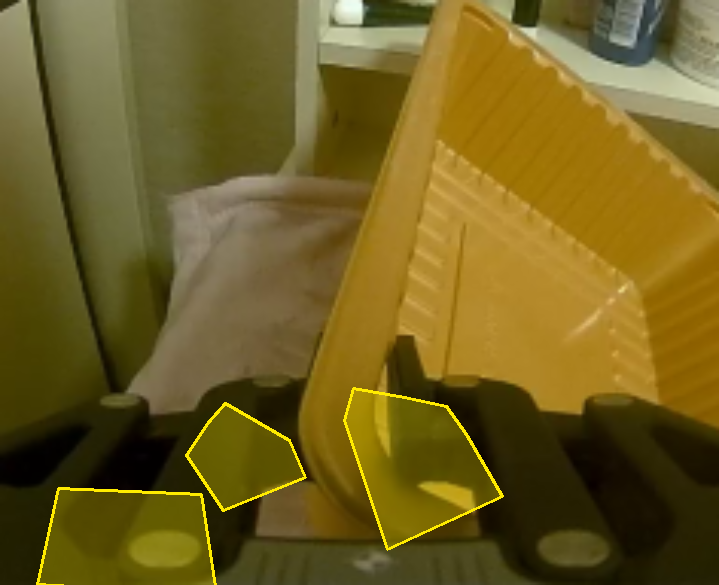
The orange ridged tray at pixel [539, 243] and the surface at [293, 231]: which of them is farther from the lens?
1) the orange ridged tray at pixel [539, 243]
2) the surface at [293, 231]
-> 2
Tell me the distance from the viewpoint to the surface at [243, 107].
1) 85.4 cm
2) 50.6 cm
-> 2
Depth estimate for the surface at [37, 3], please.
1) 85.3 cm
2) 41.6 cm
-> 2
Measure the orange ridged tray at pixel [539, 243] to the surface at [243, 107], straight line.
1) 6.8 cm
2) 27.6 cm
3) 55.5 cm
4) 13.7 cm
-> 2
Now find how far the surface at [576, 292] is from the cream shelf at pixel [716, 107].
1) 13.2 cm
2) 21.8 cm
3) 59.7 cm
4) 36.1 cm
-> 1
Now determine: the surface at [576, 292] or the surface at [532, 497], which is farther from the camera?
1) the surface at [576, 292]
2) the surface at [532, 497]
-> 1
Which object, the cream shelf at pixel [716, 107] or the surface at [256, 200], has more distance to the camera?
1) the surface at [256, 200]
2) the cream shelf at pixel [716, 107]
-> 1
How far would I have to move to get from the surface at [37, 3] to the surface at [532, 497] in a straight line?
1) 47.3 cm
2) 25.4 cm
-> 1
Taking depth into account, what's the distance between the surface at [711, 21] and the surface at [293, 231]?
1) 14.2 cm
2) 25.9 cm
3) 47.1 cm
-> 2
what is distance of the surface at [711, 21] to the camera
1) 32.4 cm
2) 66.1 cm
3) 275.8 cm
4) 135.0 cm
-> 1
